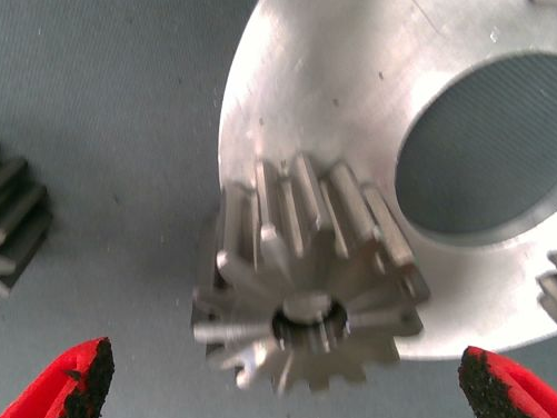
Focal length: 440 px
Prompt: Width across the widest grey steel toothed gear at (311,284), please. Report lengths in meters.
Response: around 0.046 m

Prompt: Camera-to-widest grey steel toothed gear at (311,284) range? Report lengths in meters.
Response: around 0.085 m

